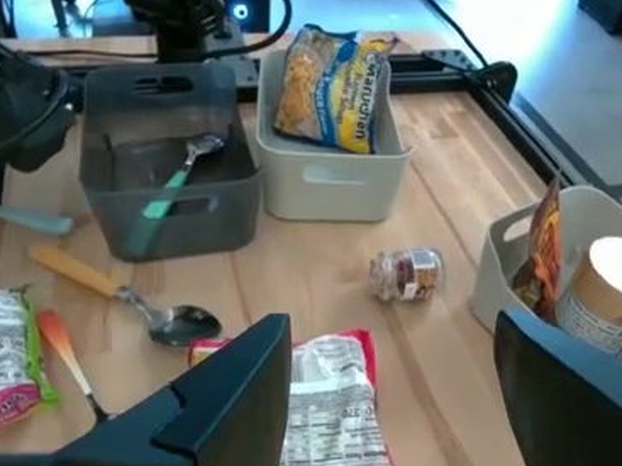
**camera to the point at <533, 244> distance pls
(A) 262 mm
(B) 416 mm
(C) 662 mm**
(B) 416 mm

**Which of the two, the point at <173, 7> or the point at <444, 133>, is further from the camera?
(A) the point at <173, 7>
(B) the point at <444, 133>**
(B) the point at <444, 133>

**Does the point at <516, 260> lie beyond 700 mm of the camera?
(A) No
(B) Yes**
(A) No

**Which of these two is further from the camera: the point at <326, 177>, the point at <61, 385>?
(A) the point at <326, 177>
(B) the point at <61, 385>**
(A) the point at <326, 177>

**Compute the norm of the vector from the point at <326, 177> to the point at <483, 148>.
(A) 245 mm
(B) 137 mm**
(A) 245 mm

